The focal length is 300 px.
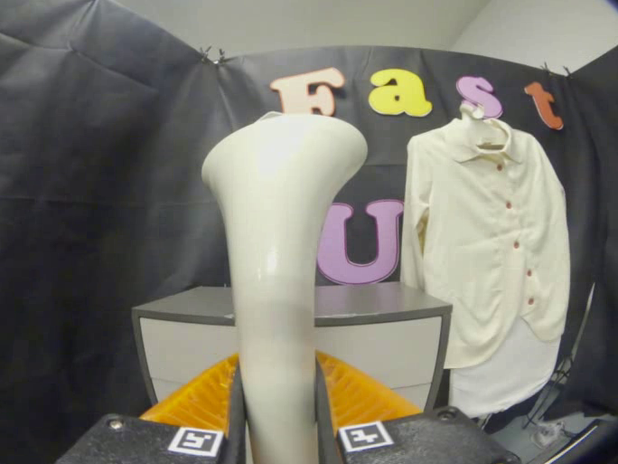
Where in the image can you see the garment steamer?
(279, 271)

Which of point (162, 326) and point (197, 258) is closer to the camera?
point (162, 326)

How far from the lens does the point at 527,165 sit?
1.887 feet

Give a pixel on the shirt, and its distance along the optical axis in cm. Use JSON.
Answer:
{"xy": [491, 244], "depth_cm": 54.5}

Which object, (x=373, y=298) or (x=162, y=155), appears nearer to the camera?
(x=373, y=298)

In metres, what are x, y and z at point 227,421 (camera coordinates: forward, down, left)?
(0.079, 0.075, 0.026)

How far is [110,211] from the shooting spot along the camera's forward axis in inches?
21.17

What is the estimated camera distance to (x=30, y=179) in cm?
34.8

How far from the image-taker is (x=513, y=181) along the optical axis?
567 mm

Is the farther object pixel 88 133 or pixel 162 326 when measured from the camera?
pixel 88 133

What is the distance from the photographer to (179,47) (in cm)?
74.6

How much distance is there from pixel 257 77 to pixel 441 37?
204.1cm

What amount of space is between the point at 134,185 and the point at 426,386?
75.9cm

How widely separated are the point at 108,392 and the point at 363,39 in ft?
8.518

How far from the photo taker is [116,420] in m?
0.058

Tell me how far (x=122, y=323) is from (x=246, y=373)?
60.1cm

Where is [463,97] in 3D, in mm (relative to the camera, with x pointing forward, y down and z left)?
(914, -583, -610)

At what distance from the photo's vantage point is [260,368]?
111 millimetres

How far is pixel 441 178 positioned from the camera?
0.582 metres
